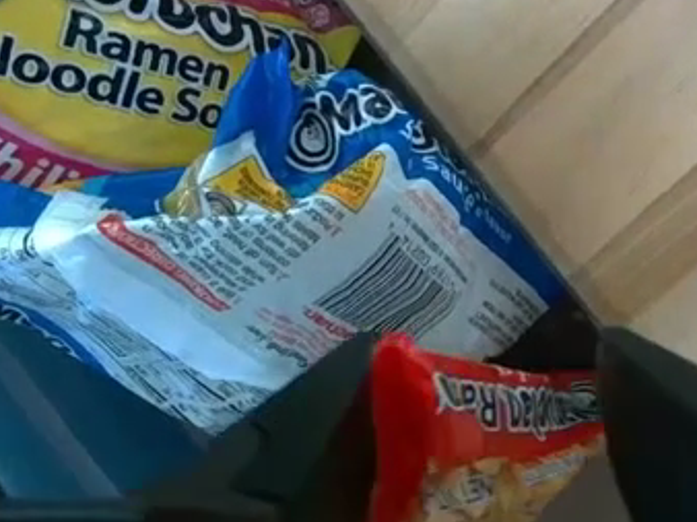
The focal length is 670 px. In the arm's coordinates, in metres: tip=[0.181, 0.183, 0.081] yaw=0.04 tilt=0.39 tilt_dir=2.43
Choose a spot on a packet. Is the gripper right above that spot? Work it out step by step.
Packet: at (7, 46)
Spot straight below the gripper: (490, 355)
Gap right in the picture ≈ -0.100 m
Gap up in the picture ≈ 0.056 m
Picture right, in the arm's axes = (cos(yaw), sin(yaw)) = (cos(0.04), sin(0.04)) = (0.999, 0.040)
Picture up, in the arm's axes = (-sin(yaw), cos(yaw)) = (-0.040, 0.999)
Move = gap right · picture right + gap up · picture up = -0.100 · (0.999, 0.040) + 0.056 · (-0.040, 0.999) = (-0.102, 0.052) m
Goal = tip + move = (0.181, 0.183) + (-0.102, 0.052) = (0.079, 0.235) m
Distance to move = √((-0.102)² + 0.052²) = 0.114 m
Lined up (within 0.02 m)? 0.114 ≥ 0.02, so no
